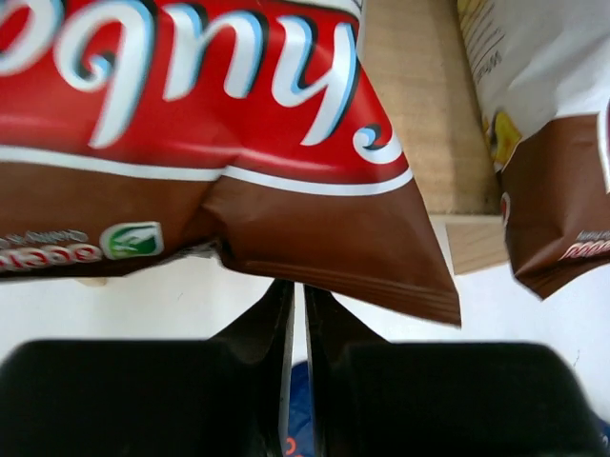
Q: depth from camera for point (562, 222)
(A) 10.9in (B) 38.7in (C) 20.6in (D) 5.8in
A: (D)
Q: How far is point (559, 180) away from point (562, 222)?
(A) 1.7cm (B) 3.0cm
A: (A)
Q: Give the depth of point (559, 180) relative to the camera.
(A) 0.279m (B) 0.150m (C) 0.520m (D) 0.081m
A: (B)
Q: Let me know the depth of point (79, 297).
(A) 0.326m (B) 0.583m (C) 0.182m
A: (A)
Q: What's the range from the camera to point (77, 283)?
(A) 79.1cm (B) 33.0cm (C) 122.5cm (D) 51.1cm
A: (B)
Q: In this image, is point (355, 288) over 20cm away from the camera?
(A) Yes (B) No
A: (B)
